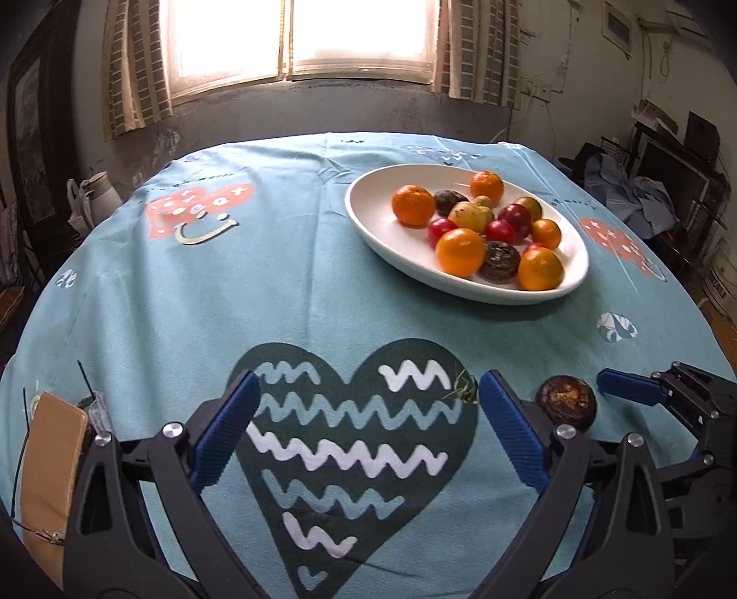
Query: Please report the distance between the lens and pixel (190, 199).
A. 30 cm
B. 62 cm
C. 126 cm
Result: A.
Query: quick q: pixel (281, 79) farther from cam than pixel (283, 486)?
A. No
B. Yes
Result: B.
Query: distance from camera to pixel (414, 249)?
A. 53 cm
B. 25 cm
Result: B.
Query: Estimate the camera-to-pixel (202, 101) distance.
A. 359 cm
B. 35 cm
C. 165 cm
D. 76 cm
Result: D.
